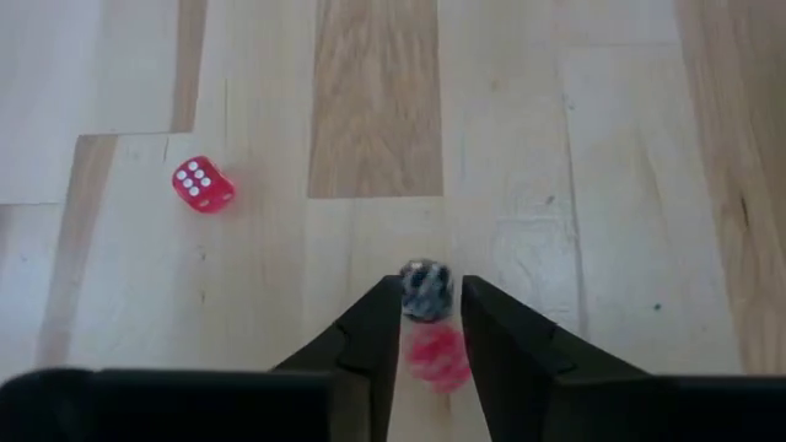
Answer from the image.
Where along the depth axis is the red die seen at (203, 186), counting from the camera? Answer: 12.8 centimeters.
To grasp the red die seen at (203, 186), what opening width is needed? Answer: 1.8 centimeters.
